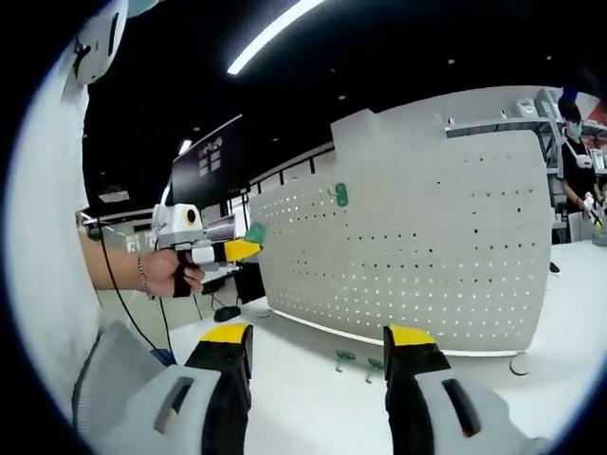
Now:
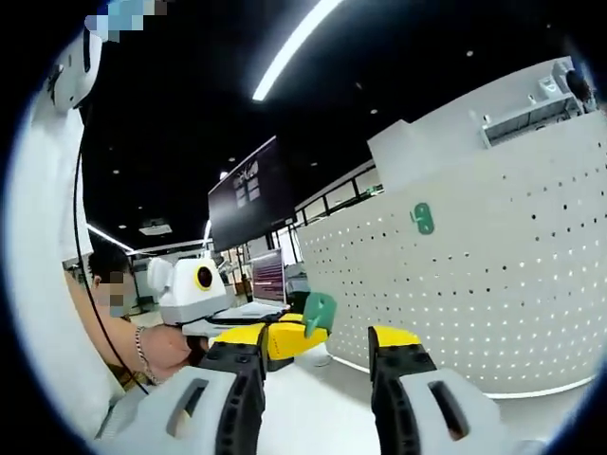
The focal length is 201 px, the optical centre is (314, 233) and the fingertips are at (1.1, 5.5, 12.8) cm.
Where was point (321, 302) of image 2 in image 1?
[258, 228]
